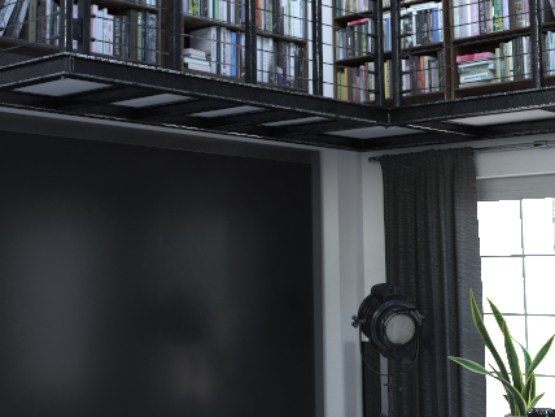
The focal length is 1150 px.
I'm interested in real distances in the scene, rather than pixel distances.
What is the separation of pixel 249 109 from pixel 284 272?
136cm

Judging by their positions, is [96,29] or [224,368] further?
[224,368]

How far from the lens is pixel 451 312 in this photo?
6.99 metres

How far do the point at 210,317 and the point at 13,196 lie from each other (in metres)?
1.53

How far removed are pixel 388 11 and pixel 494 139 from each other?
1041 millimetres

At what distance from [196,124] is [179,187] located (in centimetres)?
39

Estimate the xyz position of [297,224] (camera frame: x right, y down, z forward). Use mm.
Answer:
(123, 94, 7334)

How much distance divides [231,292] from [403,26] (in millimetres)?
1949

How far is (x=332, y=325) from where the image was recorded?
7452 millimetres

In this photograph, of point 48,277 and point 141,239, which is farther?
point 141,239

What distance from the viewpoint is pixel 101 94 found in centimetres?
553

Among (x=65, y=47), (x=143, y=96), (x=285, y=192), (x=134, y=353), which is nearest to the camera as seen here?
(x=65, y=47)

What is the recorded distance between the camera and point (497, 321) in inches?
272

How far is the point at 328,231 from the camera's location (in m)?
7.50

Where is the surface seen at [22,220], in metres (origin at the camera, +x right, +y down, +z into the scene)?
(-1.29, 0.06, 5.78)

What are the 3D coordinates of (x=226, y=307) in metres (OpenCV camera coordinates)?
(-0.30, 0.57, 6.83)

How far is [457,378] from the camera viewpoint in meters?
6.97

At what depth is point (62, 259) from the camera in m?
5.96

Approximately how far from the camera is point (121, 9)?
5.95 meters

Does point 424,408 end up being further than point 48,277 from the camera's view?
Yes

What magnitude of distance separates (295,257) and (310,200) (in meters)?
0.40

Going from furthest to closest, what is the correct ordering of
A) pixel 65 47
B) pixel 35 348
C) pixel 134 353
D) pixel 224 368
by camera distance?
pixel 224 368 → pixel 134 353 → pixel 35 348 → pixel 65 47

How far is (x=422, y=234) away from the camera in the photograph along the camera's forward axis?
7.17 metres
